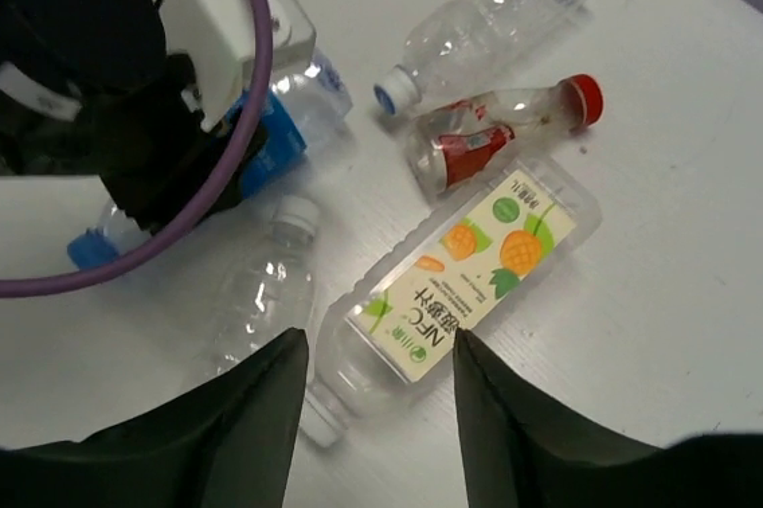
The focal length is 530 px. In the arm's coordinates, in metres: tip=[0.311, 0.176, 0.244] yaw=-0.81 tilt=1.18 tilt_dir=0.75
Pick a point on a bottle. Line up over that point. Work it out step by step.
Bottle: at (477, 32)
Spot straight below the gripper: (386, 391)
Error right in the picture ≈ 0.072 m
Error up in the picture ≈ 0.303 m
Picture right, in the arm's axes = (cos(yaw), sin(yaw)) = (cos(-0.81), sin(-0.81)) = (0.689, -0.724)
Picture up, in the arm's axes = (-sin(yaw), cos(yaw)) = (0.724, 0.689)
Move = error right × picture right + error up × picture up = 0.072 × (0.689, -0.724) + 0.303 × (0.724, 0.689) = (0.269, 0.157) m
New position = tip + move = (0.311, 0.176) + (0.269, 0.157) = (0.580, 0.333) m
Length of the move = √(0.269² + 0.157²) = 0.311 m
Lined up already (within 0.02 m)? 0.311 ≥ 0.02, so no
